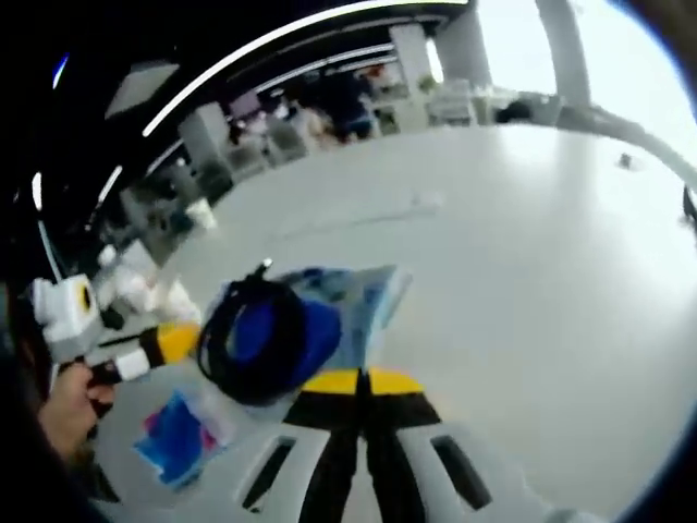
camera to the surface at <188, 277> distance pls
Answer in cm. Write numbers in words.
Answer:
Forty centimetres
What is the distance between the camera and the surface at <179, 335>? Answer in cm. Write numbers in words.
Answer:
Sixteen centimetres
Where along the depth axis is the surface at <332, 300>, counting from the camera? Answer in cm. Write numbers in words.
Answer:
Sixteen centimetres
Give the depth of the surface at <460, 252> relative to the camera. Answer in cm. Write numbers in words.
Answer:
Twenty-five centimetres
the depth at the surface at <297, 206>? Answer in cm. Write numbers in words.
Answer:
Forty-seven centimetres
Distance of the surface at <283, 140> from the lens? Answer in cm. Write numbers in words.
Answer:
Two hundred three centimetres
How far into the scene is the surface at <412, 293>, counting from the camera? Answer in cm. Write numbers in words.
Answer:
Twenty-two centimetres
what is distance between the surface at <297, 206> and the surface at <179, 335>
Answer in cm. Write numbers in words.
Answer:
Thirty-six centimetres
